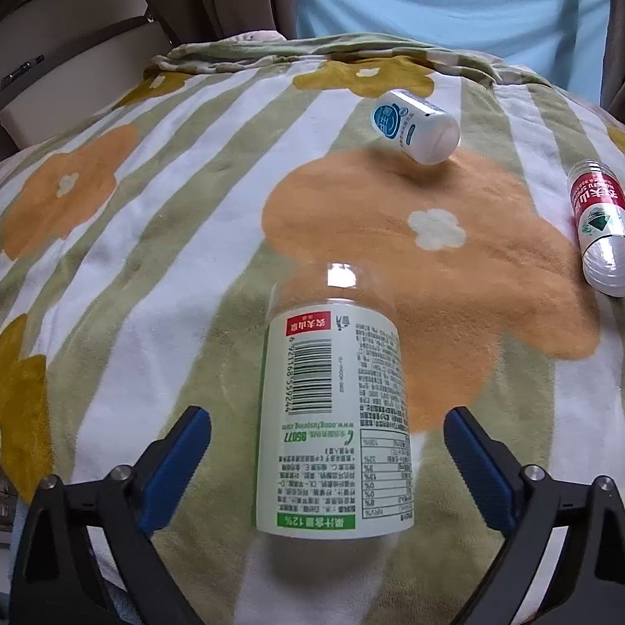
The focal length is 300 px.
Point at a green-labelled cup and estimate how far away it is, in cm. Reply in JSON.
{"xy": [332, 423], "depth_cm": 8.8}
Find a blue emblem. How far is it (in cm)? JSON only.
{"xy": [386, 122], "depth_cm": 22.7}
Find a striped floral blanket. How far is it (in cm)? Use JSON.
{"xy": [132, 269], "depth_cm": 21.9}
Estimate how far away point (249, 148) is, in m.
0.289
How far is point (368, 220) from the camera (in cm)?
20.7
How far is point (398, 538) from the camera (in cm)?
10.8
